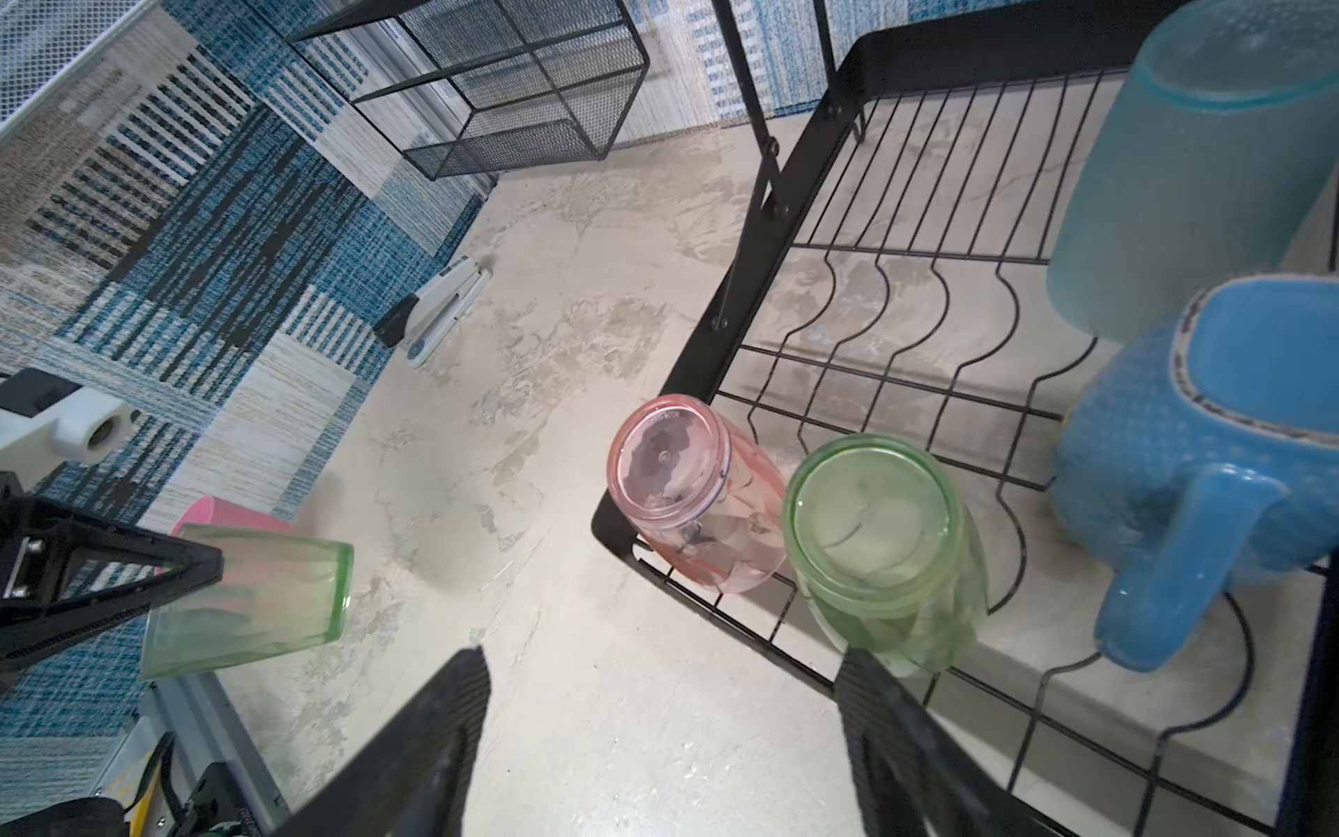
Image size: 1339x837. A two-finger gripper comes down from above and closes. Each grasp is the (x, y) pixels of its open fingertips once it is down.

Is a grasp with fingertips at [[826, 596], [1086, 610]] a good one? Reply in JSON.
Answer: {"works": false, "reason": "finger_hits_object"}

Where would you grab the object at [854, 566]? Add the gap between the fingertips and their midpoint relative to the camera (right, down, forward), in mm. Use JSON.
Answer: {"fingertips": [[779, 581], [1008, 555]], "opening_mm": 85, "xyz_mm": [90, 58, 190]}

